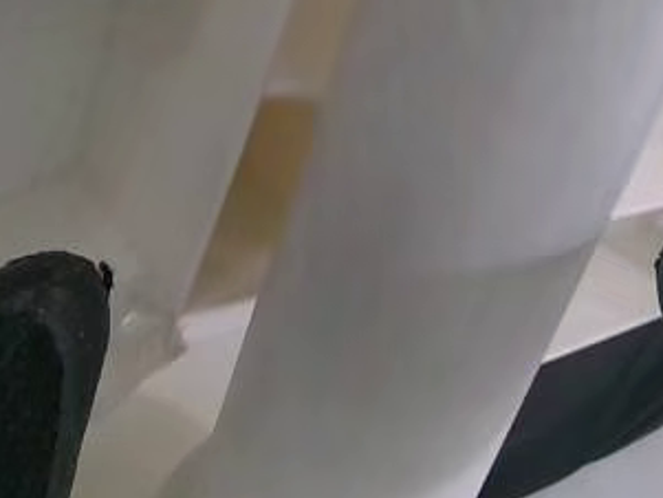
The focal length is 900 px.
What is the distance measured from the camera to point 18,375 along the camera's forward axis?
0.08m

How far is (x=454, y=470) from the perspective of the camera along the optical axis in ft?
0.35

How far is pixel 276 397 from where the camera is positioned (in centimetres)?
10.5

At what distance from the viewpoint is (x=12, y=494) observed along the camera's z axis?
0.243 feet

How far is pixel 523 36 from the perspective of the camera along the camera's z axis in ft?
0.25

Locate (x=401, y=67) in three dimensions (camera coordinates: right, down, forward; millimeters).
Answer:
(6, -17, 83)

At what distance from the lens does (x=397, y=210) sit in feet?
0.29

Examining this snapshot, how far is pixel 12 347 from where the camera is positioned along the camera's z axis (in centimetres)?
7.7

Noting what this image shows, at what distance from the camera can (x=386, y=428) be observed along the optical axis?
0.10 metres

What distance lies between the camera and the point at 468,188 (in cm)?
8.5

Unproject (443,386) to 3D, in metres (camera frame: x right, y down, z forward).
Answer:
(0.012, 0.014, 0.095)

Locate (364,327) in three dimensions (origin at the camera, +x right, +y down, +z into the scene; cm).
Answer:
(0.3, 0.8, 9.5)
